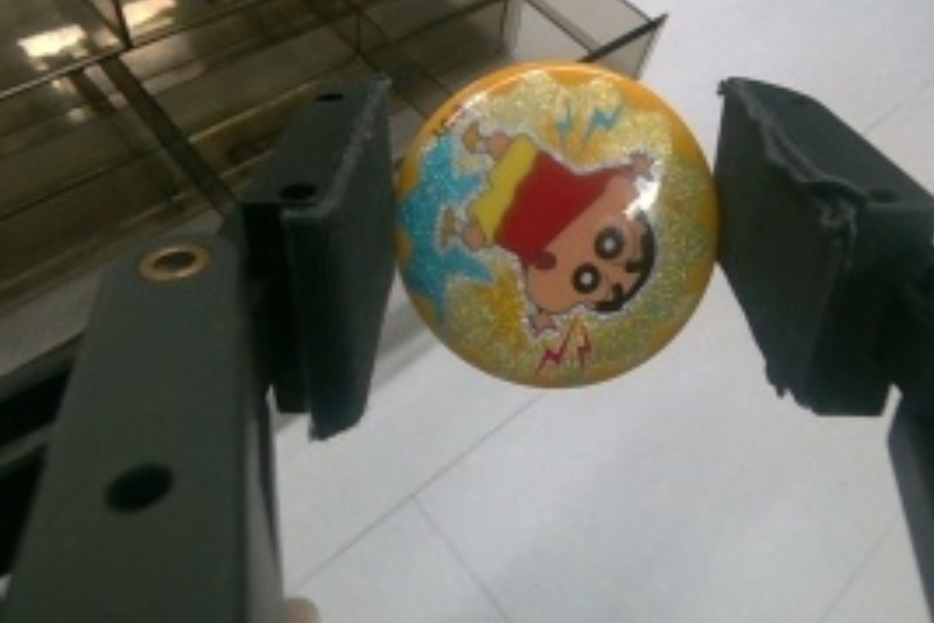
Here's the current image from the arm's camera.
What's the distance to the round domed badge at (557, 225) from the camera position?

3.7 inches.

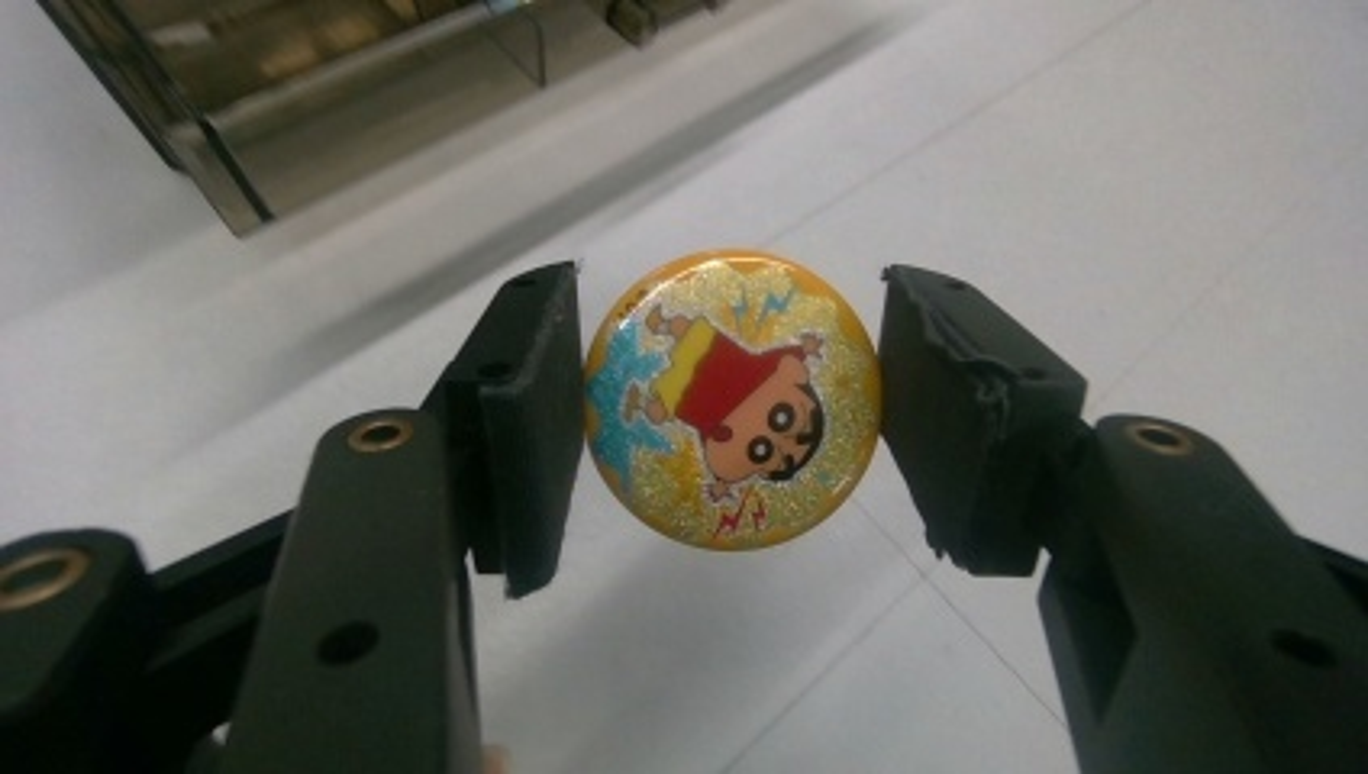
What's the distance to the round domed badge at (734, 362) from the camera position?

3.7 inches.

